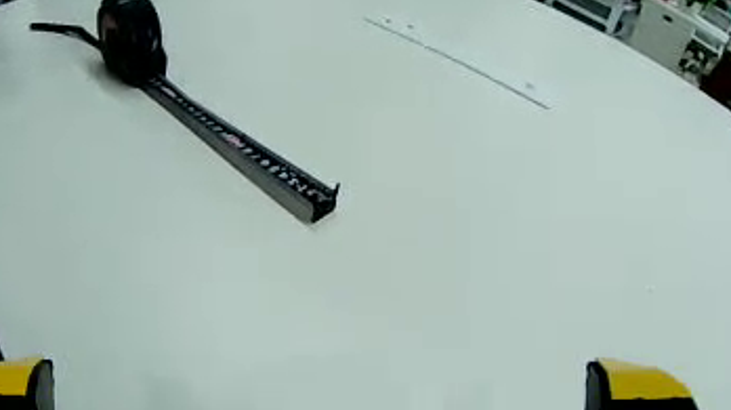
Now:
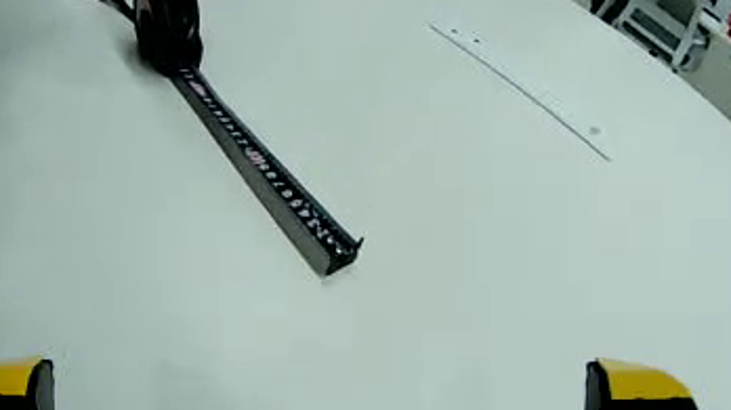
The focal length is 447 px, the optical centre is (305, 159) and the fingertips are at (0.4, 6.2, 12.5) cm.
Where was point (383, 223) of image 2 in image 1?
[353, 179]
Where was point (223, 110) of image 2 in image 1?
[195, 106]
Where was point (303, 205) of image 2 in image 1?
[280, 169]
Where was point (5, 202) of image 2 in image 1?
[5, 208]
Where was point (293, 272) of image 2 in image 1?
[278, 225]
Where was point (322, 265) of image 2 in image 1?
[306, 215]
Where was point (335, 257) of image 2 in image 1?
[317, 205]
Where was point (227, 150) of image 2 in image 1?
[204, 137]
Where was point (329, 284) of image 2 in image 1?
[314, 231]
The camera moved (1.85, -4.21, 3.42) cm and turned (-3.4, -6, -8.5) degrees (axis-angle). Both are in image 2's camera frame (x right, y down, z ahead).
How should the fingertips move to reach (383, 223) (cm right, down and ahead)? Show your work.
Match in image 1: (353, 179)
Lens distortion: small
With the camera's turn undone = (353, 179) rotated by (3.4, 6, 8.5) degrees = (399, 163)
Parallax in y = 163 - 223 = -60 px
Pixels from centre = 163 - 159 = 4 px
Depth = (focal length * move down - pixels from centre * move ahead) / parallax = (447 * (-4.21) - 4 * 3.42) / (-60) = (-1881.87 - 13.68) / (-60) = -1895.55 / (-60) = 31.6 cm
Right of the camera = (x - centre x) * depth / focal length = (383 - 305) * 31.6 / 447 = 5.5 cm
Down from the camera = (y - centre y) * depth / focal length = (223 - 159) * 31.6 / 447 = 4.5 cm
From the fingertips = (right, down, depth) - fingertips = (5.5, 4.5, 31.6) - (0.4, 6.2, 12.5) = (5.1, -1.7, 19.1) cm
Between the fingers? no
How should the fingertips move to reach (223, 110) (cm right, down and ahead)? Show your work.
Match in image 1: (195, 106)
Lens distortion: small
With the camera's turn undone = (195, 106) rotated by (3.4, 6, 8.5) degrees = (253, 68)
Parallax in y = 68 - 110 = -42 px
Pixels from centre = 68 - 159 = -91 px
Depth = (focal length * move down - pixels from centre * move ahead) / parallax = (447 * (-4.21) - (-91) * 3.42) / (-42) = (-1881.87 - (-311.22)) / (-42) = -1570.65 / (-42) = 37.4 cm
Right of the camera: about -7.0 cm
Down from the camera: about -4.2 cm
From the fingertips = (right, down, depth) - fingertips = (-7.0, -4.2, 37.4) - (0.4, 6.2, 12.5) = (-7.4, -10.4, 24.9) cm
Between the fingers? no
